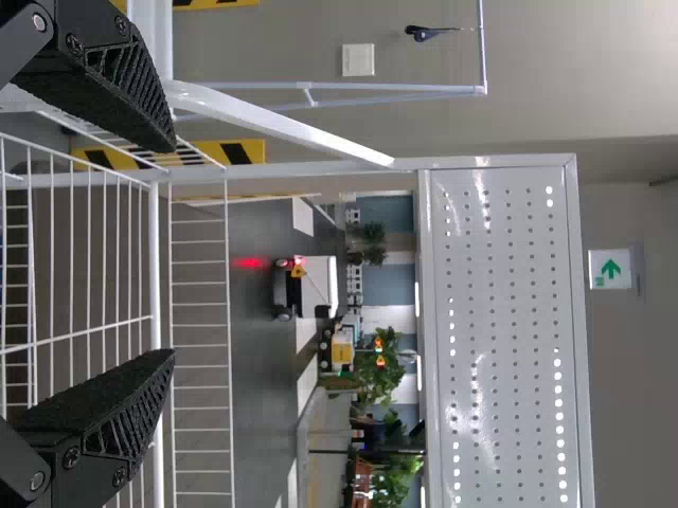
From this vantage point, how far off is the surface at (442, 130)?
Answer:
151 centimetres
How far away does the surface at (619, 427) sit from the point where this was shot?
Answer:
228 centimetres
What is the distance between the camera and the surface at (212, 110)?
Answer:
31 centimetres
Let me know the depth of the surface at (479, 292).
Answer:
50 centimetres
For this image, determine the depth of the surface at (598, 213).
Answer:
228 centimetres
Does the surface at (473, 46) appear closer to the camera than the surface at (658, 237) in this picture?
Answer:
yes
